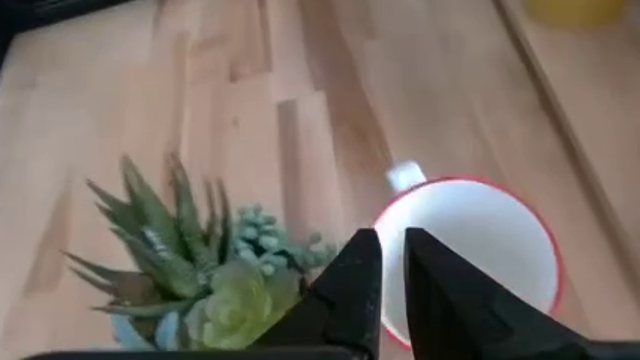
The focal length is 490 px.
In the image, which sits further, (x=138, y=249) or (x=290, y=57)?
(x=290, y=57)

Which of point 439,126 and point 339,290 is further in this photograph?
point 439,126

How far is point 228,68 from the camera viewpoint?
1.541 ft

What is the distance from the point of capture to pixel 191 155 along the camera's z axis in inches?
16.60

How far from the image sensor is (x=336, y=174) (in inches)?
14.69

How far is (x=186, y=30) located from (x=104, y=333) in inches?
12.39

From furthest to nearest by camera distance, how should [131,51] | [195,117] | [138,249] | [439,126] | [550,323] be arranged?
[131,51] → [195,117] → [439,126] → [138,249] → [550,323]

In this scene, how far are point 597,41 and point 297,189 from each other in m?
0.237

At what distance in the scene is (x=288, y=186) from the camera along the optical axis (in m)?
0.378

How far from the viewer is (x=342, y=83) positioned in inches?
16.60

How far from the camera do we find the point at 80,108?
49.2 centimetres

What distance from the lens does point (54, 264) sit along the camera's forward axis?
39.5 centimetres

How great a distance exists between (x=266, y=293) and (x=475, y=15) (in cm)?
31.7

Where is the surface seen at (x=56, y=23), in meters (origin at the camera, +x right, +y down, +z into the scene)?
(-0.315, -0.188, 0.591)

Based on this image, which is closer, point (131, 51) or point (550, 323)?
point (550, 323)

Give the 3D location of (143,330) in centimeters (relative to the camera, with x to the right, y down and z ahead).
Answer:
(-8.4, 7.2, 23.8)

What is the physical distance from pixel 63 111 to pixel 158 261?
323mm

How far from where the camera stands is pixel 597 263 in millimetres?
288

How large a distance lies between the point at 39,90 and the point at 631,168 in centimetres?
54.8

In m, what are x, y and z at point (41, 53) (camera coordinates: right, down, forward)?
(-0.316, -0.144, 0.563)

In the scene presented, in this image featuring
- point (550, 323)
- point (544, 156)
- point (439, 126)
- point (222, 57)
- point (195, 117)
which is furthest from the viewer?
point (222, 57)

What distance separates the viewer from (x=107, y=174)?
434 millimetres
